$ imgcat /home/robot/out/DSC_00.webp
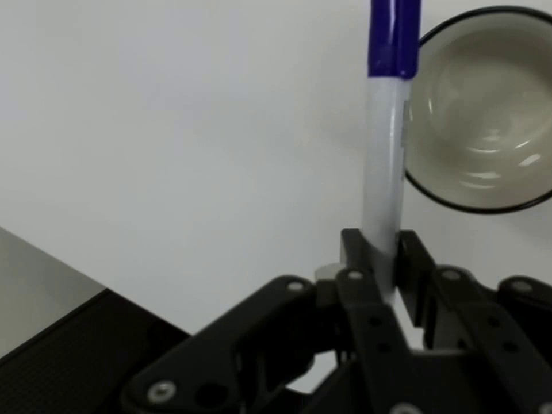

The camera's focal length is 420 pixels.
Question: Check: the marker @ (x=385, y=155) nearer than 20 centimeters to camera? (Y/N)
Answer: Y.

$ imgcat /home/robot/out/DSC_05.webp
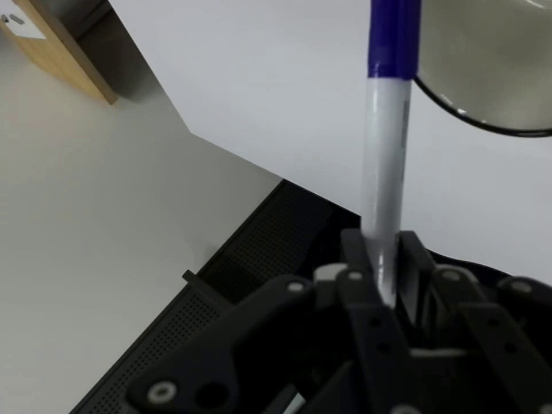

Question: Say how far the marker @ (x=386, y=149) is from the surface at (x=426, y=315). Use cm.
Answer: 5.7 centimeters.

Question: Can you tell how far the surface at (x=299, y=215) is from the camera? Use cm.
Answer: 89.2 centimeters.

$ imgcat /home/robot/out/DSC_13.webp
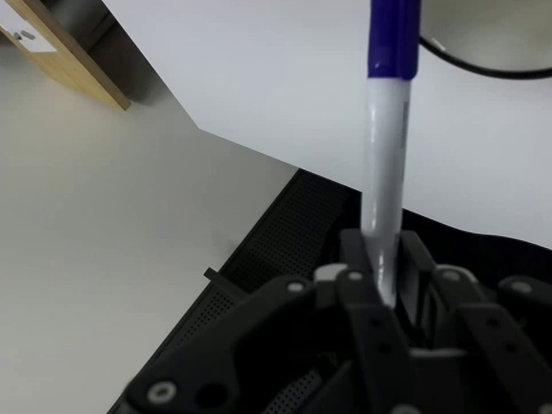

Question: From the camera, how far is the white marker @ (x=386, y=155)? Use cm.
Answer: 14.5 centimeters.

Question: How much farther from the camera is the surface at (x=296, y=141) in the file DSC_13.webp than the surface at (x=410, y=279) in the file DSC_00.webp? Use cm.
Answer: 39.7 centimeters.

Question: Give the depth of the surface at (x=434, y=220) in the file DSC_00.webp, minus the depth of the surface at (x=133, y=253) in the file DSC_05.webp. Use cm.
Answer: -71.9 centimeters.

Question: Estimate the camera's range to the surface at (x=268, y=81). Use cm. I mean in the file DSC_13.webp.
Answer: 46.2 centimeters.

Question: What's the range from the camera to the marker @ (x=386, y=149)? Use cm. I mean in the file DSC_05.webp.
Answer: 14.4 centimeters.

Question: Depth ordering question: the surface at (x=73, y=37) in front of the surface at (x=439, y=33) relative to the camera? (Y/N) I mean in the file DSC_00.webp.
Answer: N.

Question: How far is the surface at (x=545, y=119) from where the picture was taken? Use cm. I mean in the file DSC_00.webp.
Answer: 25.0 centimeters.

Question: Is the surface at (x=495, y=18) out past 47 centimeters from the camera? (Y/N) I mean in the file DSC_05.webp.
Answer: N.

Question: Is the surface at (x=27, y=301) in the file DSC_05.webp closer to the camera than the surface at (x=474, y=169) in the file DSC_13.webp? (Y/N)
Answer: N.

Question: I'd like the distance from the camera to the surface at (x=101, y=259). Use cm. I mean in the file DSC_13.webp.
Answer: 104.5 centimeters.

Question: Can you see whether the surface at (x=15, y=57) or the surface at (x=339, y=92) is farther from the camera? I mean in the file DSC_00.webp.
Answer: The surface at (x=15, y=57).

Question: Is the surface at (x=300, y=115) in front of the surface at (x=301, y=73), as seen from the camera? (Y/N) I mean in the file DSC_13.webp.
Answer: N.

